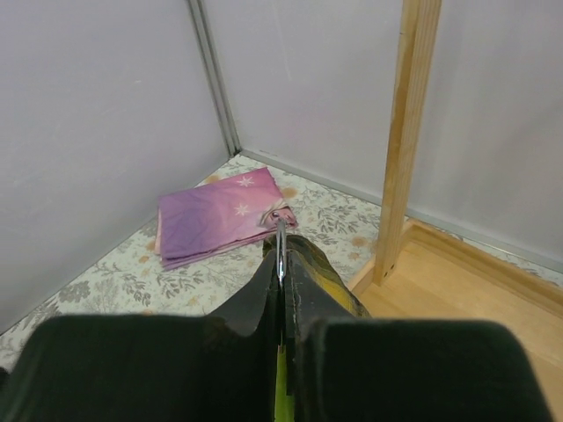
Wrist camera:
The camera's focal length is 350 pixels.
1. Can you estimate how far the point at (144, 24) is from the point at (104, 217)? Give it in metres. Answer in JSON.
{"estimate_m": 0.422}
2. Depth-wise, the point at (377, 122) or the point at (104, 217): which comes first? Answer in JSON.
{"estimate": "point at (377, 122)"}
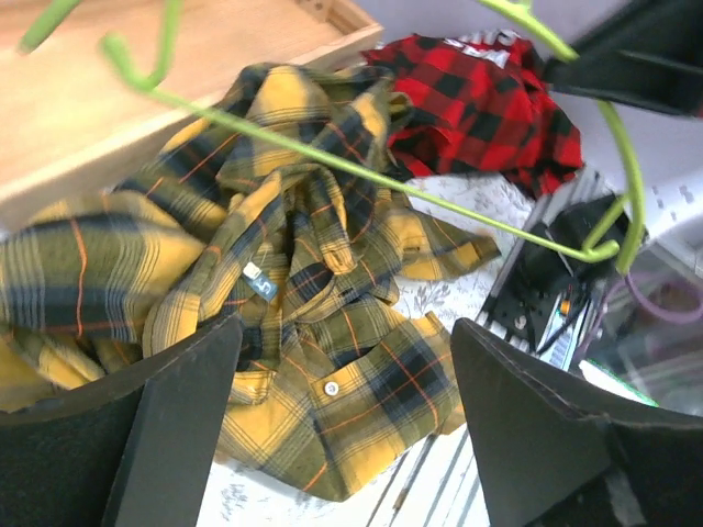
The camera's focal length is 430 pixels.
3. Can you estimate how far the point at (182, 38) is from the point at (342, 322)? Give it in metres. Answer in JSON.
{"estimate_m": 0.456}
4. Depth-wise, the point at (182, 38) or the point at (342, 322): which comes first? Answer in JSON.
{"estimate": "point at (342, 322)"}
